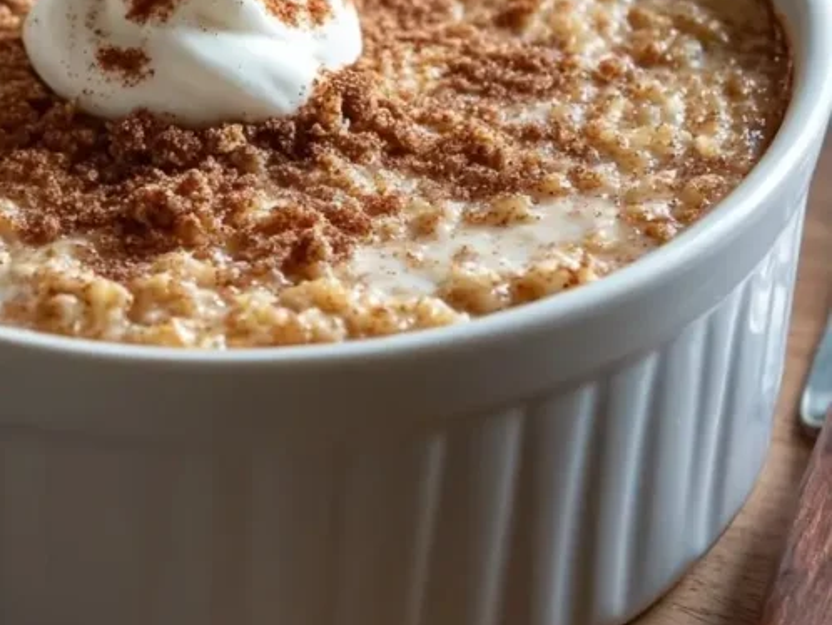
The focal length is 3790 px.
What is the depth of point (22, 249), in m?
0.484
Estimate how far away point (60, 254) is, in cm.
48.2
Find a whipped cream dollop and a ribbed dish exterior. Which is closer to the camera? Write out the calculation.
Whipped cream dollop: at (191, 20), depth ≈ 50.5 cm
Ribbed dish exterior: at (214, 523), depth ≈ 45.7 cm
Depths: 45.7 < 50.5
Closer: ribbed dish exterior
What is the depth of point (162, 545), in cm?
46.0
